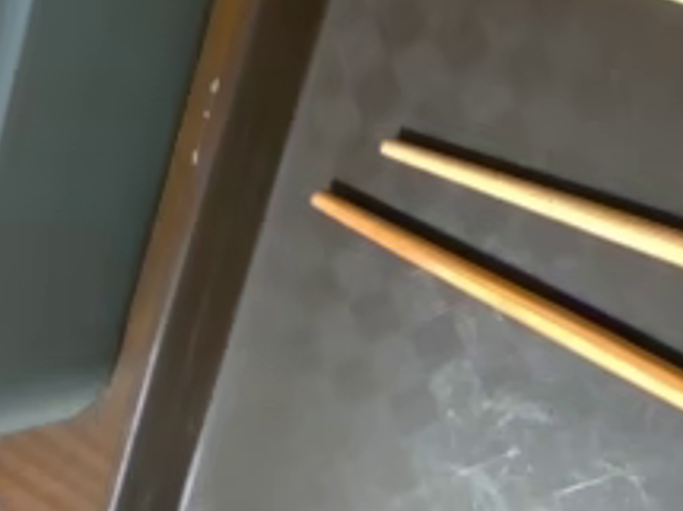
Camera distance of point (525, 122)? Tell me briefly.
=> The camera is separated from point (525, 122) by 23.6 centimetres.
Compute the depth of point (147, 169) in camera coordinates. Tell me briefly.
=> The z-distance from the camera to point (147, 169) is 28.5 centimetres.
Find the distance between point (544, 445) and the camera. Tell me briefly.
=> The distance from the camera to point (544, 445) is 24.1 centimetres.
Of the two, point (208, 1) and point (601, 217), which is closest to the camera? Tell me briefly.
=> Between point (208, 1) and point (601, 217), the one that comes first in depth is point (601, 217).
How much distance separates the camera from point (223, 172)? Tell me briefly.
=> Seen from the camera, point (223, 172) lies at a depth of 27.7 centimetres.
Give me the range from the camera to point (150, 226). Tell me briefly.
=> The camera is separated from point (150, 226) by 29.6 centimetres.
